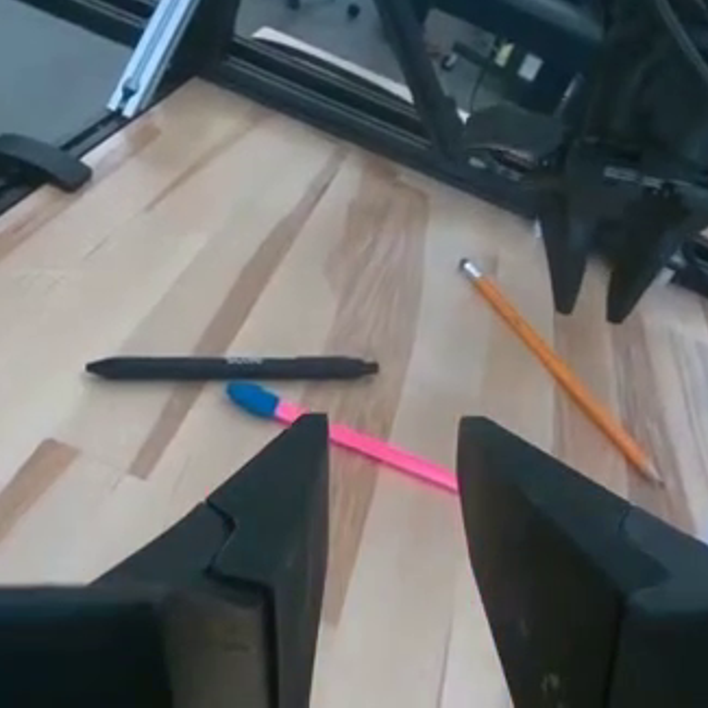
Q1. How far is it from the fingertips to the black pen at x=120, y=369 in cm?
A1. 23 centimeters

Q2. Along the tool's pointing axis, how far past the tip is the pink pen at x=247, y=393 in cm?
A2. 20 centimeters

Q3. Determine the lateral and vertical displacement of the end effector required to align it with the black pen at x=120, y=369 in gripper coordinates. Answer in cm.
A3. 10 centimeters to the left / 7 centimeters down

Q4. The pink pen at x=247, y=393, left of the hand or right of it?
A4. left

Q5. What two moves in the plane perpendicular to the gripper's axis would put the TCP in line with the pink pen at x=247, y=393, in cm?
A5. 5 centimeters to the left / 9 centimeters down

